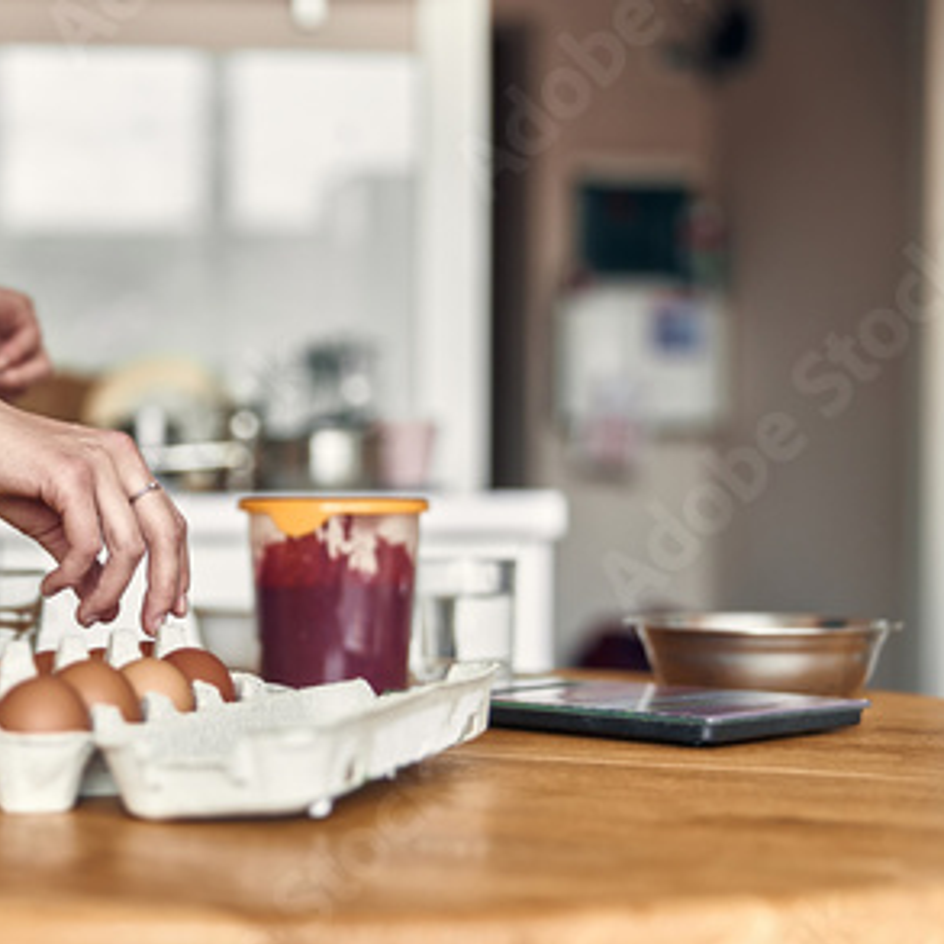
Checking the egg carton at pixel column 182, row 742 against the metal bowl at pixel column 765, row 652, the one with less depth is the egg carton.
The container on counter at pixel column 333, row 587 and the tablet at pixel column 668, row 713 are 19 cm apart.
The container on counter at pixel column 333, row 587 has a width of 10 cm.
The estimated depth of the tablet at pixel column 668, row 713 from the camera is 129 cm.
The container on counter at pixel column 333, row 587 appears at a camera distance of 136 cm.
